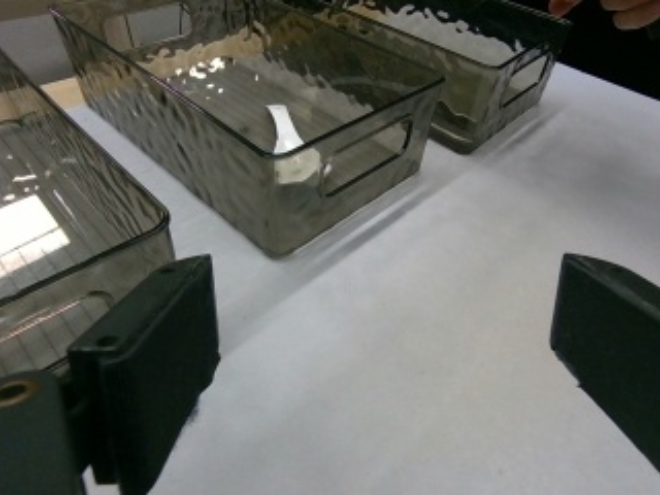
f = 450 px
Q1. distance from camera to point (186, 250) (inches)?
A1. 10.9 in.

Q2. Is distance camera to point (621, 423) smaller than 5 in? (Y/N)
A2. Y.

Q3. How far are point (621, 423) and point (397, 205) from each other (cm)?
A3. 25.1 cm.

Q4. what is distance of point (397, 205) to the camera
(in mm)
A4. 319 mm.

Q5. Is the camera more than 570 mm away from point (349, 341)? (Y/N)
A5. N.

